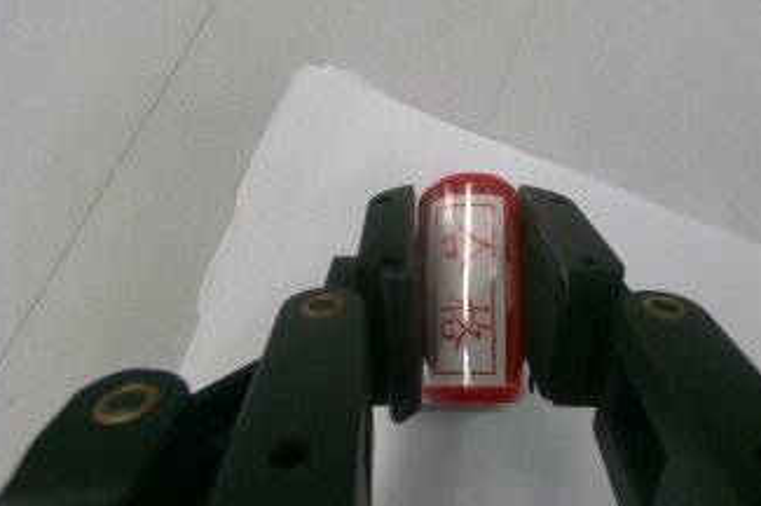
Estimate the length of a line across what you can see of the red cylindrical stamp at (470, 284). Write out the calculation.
True size ≈ 4.8 cm
Edges: (467, 174), (474, 405)
Apparent size = √((474 - 467)² + (405 - 174)²) = 231 px
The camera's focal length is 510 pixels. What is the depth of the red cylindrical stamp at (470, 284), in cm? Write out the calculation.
Depth = focal length × true size / apparent size = 510 × 4.8 / 231 = 10.6 cm
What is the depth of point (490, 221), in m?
0.106
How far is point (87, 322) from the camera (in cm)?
13.3
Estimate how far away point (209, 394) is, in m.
0.074
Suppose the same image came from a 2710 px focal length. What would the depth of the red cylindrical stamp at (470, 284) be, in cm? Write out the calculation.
Depth = focal length × true size / apparent size = 2710 × 4.8 / 231 = 56.3 cm
